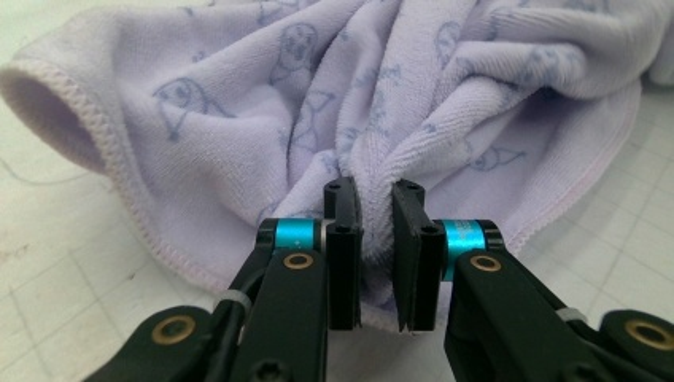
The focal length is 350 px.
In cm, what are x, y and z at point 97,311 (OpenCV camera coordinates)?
(-7.9, 3.9, 11.3)

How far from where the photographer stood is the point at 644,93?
6.74 inches

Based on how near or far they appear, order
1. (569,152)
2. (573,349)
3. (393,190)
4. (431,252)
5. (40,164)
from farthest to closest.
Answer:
(40,164), (569,152), (393,190), (431,252), (573,349)

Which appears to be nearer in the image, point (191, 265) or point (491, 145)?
point (191, 265)

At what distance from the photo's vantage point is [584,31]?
121 millimetres

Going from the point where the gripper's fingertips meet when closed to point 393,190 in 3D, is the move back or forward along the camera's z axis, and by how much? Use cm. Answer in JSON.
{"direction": "back", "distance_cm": 1.9}

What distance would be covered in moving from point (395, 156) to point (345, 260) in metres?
0.038

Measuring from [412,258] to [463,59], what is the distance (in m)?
0.079

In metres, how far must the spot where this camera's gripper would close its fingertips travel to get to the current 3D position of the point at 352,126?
0.030

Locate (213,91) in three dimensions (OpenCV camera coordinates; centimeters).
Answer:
(-4.2, -3.4, 11.8)

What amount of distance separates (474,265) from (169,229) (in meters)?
0.081

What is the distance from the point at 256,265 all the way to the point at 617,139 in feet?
0.469

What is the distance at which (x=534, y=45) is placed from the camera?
12.1 centimetres

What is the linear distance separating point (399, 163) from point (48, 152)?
15.9 cm

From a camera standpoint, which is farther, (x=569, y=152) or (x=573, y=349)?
(x=569, y=152)

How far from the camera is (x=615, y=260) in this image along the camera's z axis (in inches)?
4.74

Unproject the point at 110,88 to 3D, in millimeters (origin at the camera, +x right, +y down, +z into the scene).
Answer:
(-59, -27, 89)

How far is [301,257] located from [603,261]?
11.3cm

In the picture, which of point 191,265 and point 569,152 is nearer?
point 191,265

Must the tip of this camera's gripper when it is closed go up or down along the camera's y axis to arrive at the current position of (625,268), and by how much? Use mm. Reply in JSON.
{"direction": "down", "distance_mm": 19}

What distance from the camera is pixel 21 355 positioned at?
105 mm

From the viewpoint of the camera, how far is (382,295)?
0.092 metres

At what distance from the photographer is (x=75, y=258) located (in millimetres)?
124

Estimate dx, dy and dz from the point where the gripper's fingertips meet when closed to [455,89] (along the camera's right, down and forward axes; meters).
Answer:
(0.031, -0.042, 0.004)

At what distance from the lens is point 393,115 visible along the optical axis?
0.356ft

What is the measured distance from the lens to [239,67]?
12.4cm

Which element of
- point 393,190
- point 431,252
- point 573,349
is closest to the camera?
point 573,349
